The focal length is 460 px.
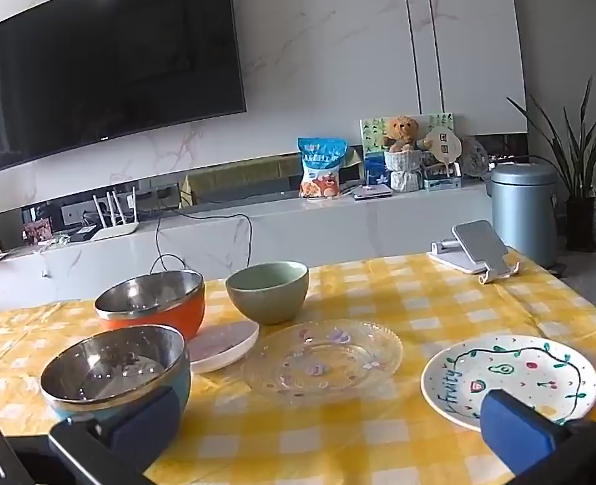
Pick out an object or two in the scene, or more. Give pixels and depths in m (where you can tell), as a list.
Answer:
- small white dish (224, 345)
- clear glass plate (324, 358)
- white painted plate (512, 377)
- stand (479, 251): 0.580 m

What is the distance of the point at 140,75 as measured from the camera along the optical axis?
1735mm

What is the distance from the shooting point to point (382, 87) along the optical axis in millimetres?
1822

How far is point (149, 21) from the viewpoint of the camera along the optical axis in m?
1.675

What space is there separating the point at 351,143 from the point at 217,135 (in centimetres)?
55.0

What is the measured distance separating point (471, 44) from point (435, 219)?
792 mm

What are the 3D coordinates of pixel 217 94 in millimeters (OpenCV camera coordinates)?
(-316, -578, 1752)

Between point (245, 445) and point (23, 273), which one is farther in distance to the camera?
point (23, 273)

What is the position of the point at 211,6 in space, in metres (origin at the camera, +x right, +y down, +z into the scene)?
(-0.350, -0.930, 1.659)

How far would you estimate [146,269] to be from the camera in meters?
1.755

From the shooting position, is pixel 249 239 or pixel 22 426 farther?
pixel 249 239

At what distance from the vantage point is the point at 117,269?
69.20 inches

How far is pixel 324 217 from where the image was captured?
67.30 inches

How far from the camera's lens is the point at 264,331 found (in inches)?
20.44

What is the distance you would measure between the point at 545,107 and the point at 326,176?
1.037 meters

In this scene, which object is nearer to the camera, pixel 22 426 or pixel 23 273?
pixel 22 426

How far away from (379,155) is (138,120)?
0.984 metres

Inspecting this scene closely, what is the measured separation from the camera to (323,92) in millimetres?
1833
